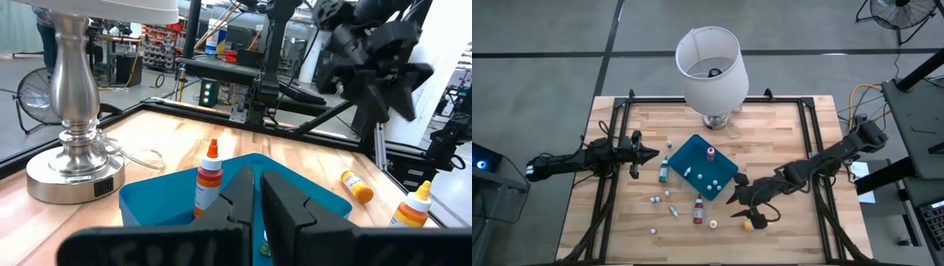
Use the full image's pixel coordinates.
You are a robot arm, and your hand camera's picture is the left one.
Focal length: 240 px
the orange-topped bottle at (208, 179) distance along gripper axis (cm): 19.0
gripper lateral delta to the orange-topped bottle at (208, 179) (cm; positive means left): 5.1
